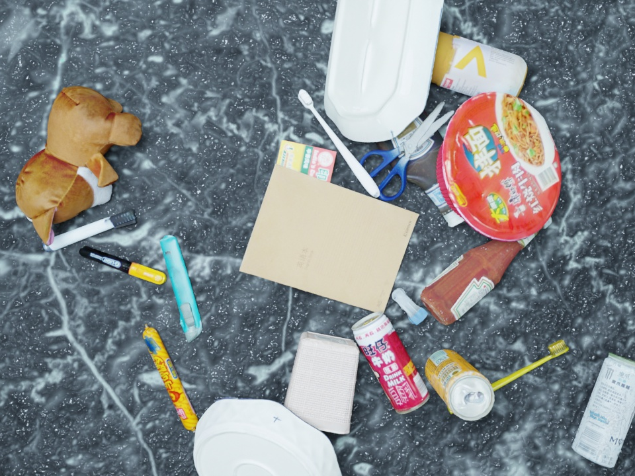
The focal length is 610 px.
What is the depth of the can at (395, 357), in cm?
82.6
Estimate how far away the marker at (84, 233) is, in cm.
82.8
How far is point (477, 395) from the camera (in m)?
0.845
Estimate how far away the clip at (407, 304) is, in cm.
84.5
